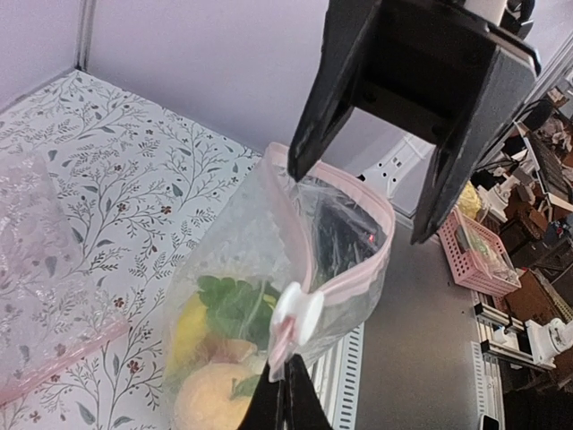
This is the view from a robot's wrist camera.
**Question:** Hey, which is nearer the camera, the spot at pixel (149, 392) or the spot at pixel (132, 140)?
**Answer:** spot at pixel (149, 392)

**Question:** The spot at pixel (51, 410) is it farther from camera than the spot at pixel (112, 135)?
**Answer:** no

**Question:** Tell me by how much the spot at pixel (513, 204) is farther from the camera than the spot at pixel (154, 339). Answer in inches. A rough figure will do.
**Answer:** 74

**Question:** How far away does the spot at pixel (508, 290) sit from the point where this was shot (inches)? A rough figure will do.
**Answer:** 28

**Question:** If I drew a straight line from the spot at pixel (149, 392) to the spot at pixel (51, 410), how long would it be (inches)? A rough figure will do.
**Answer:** 5

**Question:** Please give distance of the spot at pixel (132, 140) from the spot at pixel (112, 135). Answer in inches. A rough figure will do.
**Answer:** 2

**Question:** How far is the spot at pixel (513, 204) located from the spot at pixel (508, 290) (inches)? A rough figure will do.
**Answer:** 82

